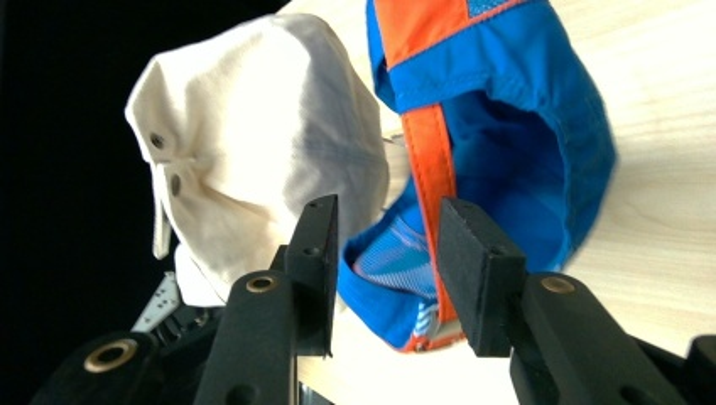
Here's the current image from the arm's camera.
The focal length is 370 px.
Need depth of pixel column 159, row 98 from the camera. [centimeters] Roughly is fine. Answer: Approx. 22 centimeters
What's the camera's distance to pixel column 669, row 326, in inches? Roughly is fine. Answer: Approx. 9 inches
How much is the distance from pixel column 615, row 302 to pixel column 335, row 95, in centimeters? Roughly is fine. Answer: Approx. 23 centimeters
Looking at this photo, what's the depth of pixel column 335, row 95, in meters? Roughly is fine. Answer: Approx. 0.22 meters
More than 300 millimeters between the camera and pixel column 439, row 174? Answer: No
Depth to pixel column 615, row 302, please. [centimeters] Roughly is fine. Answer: Approx. 25 centimeters
